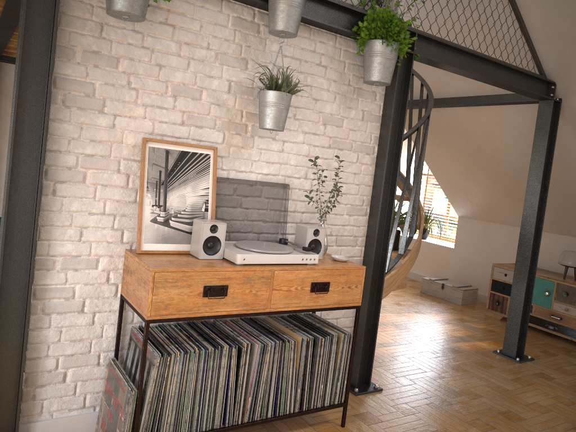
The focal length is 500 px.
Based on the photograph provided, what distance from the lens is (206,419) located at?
8.00ft

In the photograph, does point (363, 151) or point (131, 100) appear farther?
point (363, 151)

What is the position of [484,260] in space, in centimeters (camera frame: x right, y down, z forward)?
(266, 89, 676)

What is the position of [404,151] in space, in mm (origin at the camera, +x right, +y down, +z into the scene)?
(1970, -733, 8454)

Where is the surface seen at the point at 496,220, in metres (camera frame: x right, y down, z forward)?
(2.76, 0.34, 6.58)

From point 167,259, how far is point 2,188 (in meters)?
5.03

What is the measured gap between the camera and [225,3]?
8.92ft

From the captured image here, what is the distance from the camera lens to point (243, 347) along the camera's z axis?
8.25 ft

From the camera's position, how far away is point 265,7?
9.14ft

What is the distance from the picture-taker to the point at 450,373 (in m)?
3.99

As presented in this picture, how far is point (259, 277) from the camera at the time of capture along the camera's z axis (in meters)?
2.49

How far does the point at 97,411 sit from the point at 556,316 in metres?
4.74

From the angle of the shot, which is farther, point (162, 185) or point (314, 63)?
point (314, 63)

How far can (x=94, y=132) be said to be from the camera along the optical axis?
2425 mm

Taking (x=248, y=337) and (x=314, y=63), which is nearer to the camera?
(x=248, y=337)

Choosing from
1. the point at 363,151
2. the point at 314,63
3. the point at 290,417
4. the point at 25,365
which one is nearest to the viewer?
the point at 25,365

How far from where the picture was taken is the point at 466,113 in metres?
5.43

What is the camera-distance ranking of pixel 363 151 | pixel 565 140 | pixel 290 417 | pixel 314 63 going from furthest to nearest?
pixel 565 140, pixel 363 151, pixel 314 63, pixel 290 417

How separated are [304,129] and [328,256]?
0.80 meters

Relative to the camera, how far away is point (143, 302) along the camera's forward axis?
7.38ft

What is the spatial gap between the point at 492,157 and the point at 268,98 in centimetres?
387

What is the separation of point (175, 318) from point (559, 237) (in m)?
5.25

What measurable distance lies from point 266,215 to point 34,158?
129 centimetres
